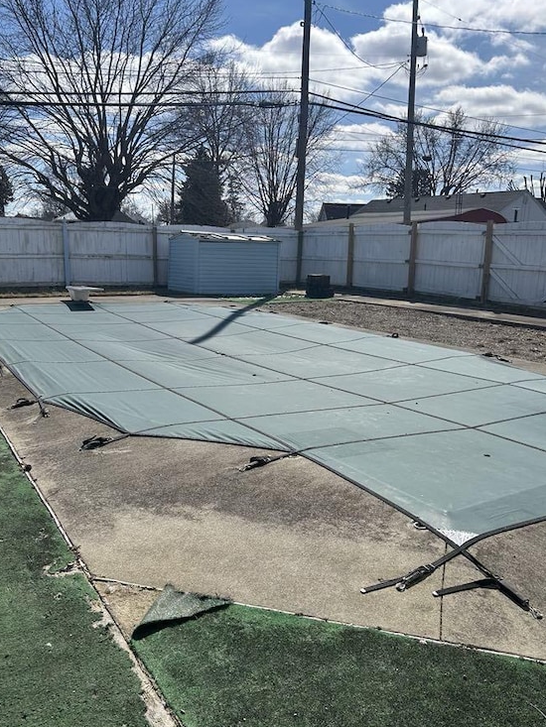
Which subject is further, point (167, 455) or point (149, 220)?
point (149, 220)

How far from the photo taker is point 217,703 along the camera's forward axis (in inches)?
77.7

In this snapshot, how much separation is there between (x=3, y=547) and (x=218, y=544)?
105 centimetres

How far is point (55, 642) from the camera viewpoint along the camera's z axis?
2.24m

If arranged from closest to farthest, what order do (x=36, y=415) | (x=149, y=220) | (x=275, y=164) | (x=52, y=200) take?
1. (x=36, y=415)
2. (x=52, y=200)
3. (x=275, y=164)
4. (x=149, y=220)

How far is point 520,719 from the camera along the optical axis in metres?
1.95

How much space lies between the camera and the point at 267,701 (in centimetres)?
199

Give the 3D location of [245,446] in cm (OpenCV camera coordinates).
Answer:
(-20, 61, 448)

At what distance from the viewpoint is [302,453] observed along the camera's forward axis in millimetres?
4327

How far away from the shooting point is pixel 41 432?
483cm

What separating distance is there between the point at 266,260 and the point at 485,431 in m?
12.7

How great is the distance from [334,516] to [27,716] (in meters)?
1.93

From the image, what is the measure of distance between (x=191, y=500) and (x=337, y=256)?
656 inches

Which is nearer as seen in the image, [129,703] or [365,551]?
[129,703]

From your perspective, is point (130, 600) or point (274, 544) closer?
point (130, 600)

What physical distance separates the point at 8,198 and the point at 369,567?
116 feet

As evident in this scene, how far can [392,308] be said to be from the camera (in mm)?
14302

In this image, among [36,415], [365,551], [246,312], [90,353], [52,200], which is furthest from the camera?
[52,200]

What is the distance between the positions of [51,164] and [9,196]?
33.2ft

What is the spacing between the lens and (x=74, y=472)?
4.00m

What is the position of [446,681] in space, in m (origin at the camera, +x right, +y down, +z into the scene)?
(0.60, 1.11, 2.13)

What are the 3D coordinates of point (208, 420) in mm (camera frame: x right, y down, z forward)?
(-533, 471, 5078)

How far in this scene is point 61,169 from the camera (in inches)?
950
